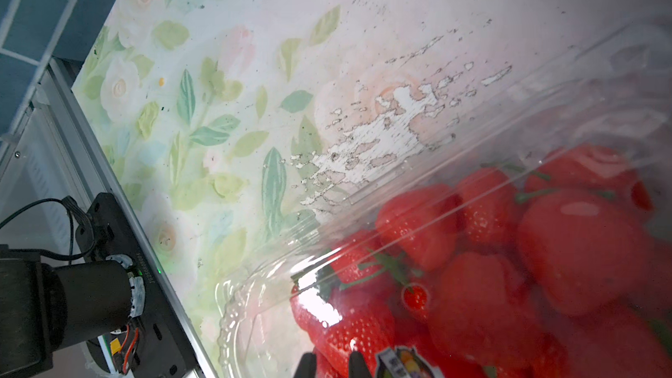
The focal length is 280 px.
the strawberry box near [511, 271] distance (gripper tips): 0.081 m
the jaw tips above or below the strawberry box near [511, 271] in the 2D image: below
